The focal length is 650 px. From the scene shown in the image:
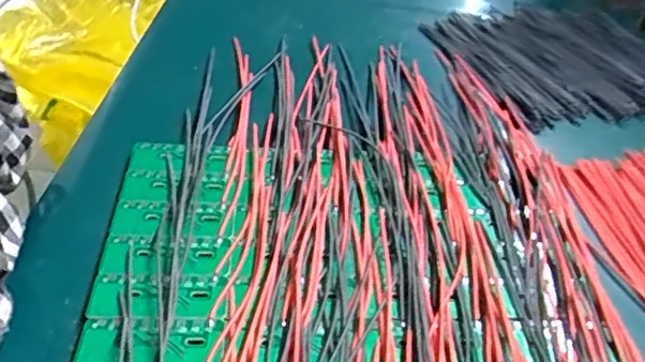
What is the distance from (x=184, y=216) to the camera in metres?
0.268

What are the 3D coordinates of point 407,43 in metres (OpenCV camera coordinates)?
(0.054, -0.087, 0.407)

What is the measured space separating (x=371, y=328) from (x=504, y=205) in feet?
0.302

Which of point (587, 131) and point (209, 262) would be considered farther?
point (587, 131)

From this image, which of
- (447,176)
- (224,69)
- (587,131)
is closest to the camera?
(447,176)

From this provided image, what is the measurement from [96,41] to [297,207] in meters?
0.699

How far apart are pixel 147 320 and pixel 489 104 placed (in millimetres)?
208

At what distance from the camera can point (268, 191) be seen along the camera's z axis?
0.933 ft

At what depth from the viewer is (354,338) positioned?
0.227 metres

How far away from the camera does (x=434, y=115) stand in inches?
13.22

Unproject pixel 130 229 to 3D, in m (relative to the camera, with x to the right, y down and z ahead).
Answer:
(-0.077, 0.020, 0.263)

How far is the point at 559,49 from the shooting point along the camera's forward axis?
0.391m

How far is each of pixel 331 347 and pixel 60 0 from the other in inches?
33.58

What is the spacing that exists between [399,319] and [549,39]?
0.244 metres

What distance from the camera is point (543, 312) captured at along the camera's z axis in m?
0.240

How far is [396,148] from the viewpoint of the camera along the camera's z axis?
30.9 cm

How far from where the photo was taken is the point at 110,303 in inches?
9.26

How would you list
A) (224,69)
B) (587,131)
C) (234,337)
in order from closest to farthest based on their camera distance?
(234,337)
(587,131)
(224,69)

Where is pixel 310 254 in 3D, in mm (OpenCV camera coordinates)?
(-5, 29, 257)

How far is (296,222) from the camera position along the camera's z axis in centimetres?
26.7

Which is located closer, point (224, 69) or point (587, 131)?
point (587, 131)

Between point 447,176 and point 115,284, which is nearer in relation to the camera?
point 115,284

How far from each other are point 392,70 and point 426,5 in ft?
0.342
